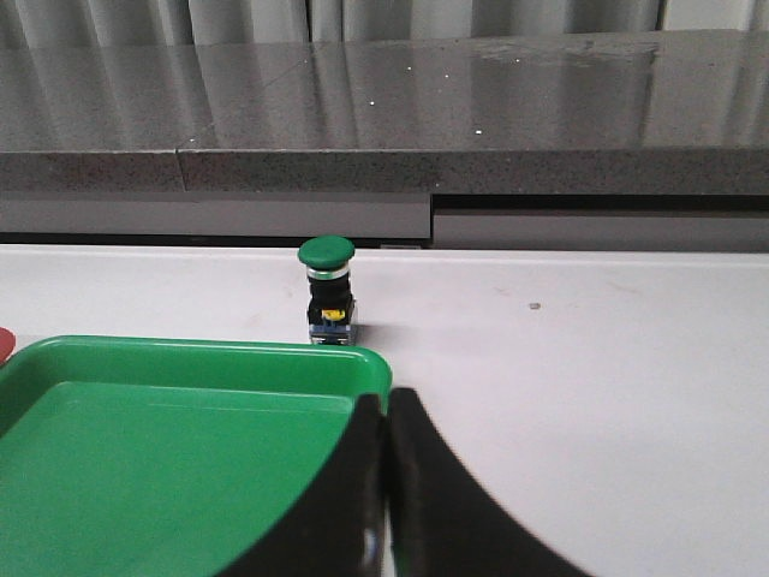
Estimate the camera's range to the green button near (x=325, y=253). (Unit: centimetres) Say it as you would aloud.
Thirty-nine centimetres.
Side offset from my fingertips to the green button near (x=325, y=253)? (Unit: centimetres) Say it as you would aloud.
Four centimetres to the left.
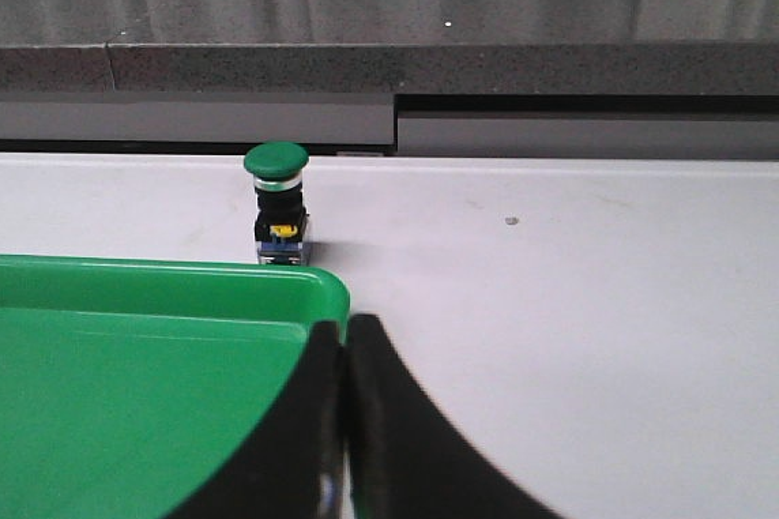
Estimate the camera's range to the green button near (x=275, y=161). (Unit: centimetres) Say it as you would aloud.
Thirty-nine centimetres.
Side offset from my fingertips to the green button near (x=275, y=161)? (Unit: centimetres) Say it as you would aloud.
Four centimetres to the left.
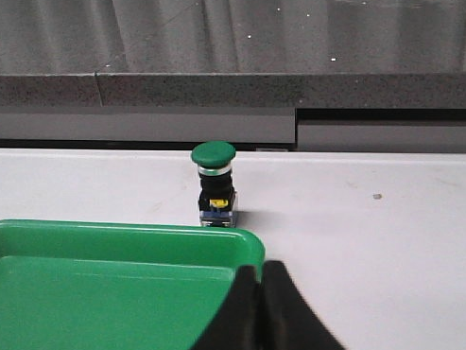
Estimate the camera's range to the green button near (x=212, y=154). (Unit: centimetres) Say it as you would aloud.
Thirty-nine centimetres.
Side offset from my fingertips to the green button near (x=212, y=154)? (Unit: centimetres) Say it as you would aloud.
Four centimetres to the left.
